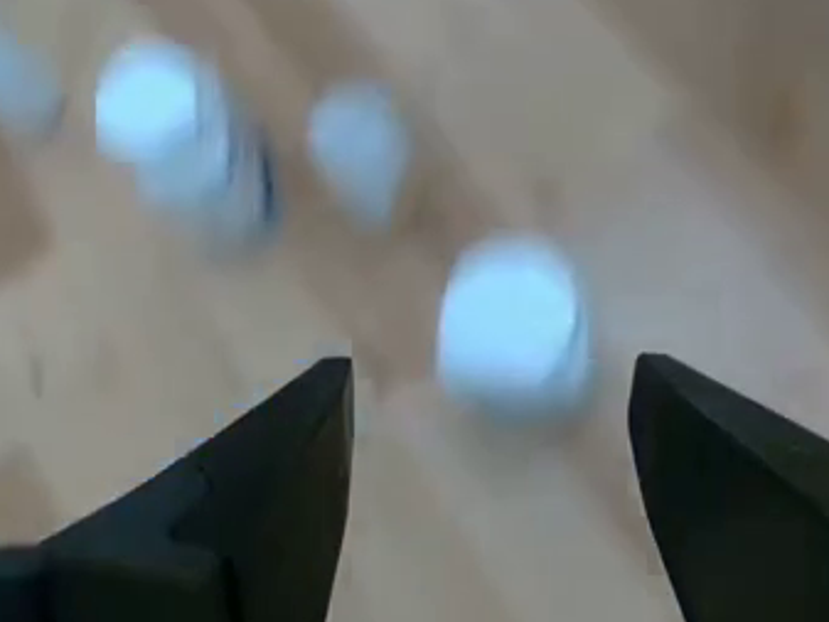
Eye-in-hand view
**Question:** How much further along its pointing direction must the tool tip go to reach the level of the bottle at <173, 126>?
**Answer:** 17.6 cm

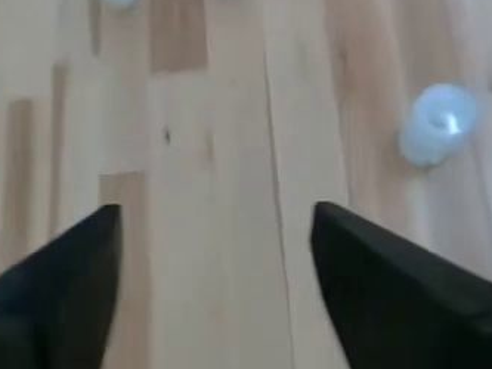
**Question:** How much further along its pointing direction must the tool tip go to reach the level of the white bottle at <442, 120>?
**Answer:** 14.1 cm

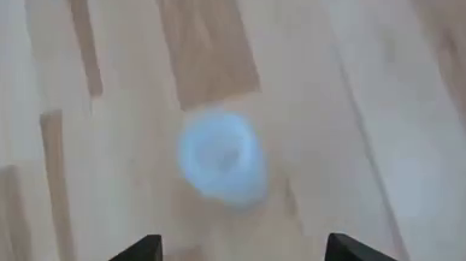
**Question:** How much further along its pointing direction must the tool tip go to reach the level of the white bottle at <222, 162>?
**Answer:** 4.4 cm

